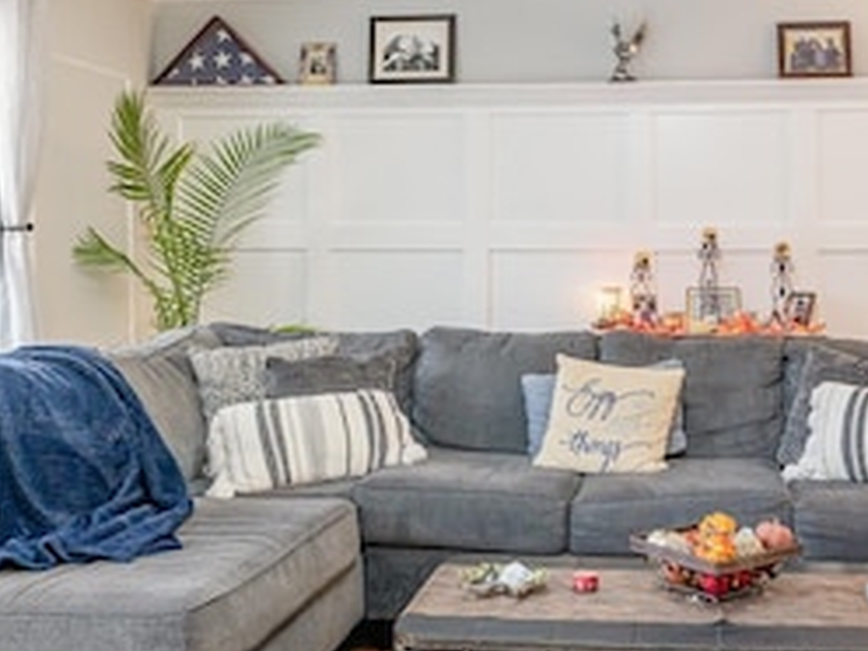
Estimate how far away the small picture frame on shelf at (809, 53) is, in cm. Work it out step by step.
Edge pixels: (776, 50), (851, 50)
Real size ≈ 33.4 cm
Apparent size = 851 - 776 = 75 px
Focal length ≈ 1170 px
Distance from the camera = focal length × real size / apparent size = 1170 × 33.4 / 75 = 521.0 cm
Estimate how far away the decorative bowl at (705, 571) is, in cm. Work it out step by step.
Edge pixels: (632, 546), (797, 554)
Real size ≈ 37.0 cm
Apparent size = √((797 - 632)² + (554 - 546)²) = 165 px
Distance from the camera = focal length × real size / apparent size = 1170 × 37.0 / 165 = 262.4 cm
